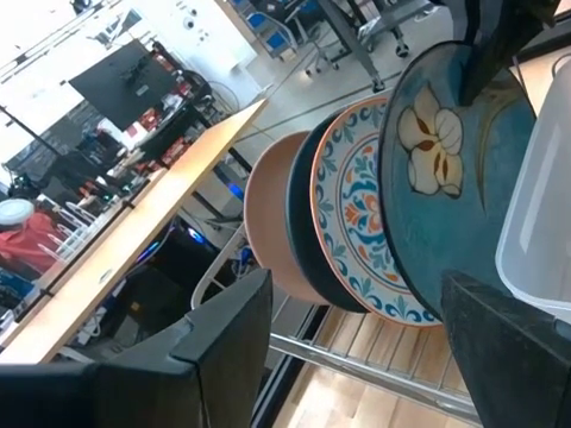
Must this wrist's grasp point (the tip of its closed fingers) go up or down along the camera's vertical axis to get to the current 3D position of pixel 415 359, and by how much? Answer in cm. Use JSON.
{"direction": "down", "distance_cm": 11.4}

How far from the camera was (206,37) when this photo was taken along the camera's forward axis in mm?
4657

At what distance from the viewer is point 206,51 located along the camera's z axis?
4.668 m

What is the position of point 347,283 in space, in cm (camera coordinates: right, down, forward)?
(4.8, 5.3, 28.8)

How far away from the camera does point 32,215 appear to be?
2518 mm

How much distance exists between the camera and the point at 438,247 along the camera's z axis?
0.246m

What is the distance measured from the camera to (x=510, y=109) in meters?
0.305

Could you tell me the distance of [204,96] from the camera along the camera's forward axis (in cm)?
281.9

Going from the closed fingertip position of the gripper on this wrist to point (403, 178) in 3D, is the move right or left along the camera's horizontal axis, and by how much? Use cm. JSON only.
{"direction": "right", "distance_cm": 5.6}

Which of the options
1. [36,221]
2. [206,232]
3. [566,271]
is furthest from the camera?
[206,232]

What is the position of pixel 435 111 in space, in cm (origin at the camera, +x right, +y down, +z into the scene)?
(10.8, -7.4, 26.8)

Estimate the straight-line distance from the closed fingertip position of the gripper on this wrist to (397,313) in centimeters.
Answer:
21.0

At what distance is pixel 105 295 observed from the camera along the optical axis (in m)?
1.550

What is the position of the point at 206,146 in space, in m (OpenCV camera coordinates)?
(-0.435, -0.375, 2.206)

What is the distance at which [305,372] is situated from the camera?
16.92 inches

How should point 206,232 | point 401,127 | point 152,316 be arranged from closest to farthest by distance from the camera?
point 401,127
point 152,316
point 206,232

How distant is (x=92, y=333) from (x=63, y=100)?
92.90 inches

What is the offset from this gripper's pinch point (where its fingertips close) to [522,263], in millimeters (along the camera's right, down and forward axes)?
(106, 6, 86)

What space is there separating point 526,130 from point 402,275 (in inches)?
7.60

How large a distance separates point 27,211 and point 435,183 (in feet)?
9.178

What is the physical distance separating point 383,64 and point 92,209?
8.669 ft

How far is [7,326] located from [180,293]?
2.812ft

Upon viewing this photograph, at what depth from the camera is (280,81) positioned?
5.160 m

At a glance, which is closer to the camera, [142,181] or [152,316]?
[152,316]

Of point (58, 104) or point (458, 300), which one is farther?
point (58, 104)

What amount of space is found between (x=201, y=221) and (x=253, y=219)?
9.553 ft

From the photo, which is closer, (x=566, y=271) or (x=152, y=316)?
(x=566, y=271)
